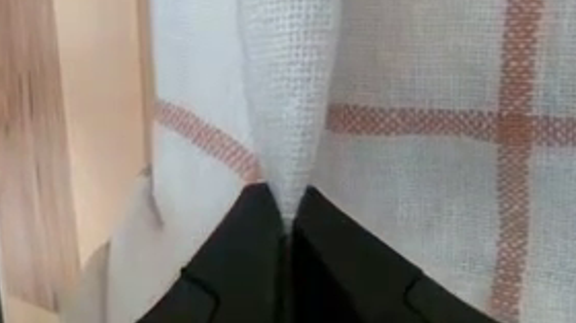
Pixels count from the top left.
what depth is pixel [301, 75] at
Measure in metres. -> 0.101 metres.
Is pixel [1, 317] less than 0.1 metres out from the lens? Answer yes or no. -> No
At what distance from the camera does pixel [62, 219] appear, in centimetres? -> Depth: 22.7 centimetres.
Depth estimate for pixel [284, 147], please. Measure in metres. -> Pixel [284, 147] sits about 0.101 metres away.
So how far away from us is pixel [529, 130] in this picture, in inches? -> I'd estimate 5.5 inches.
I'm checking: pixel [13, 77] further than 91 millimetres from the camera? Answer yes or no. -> Yes
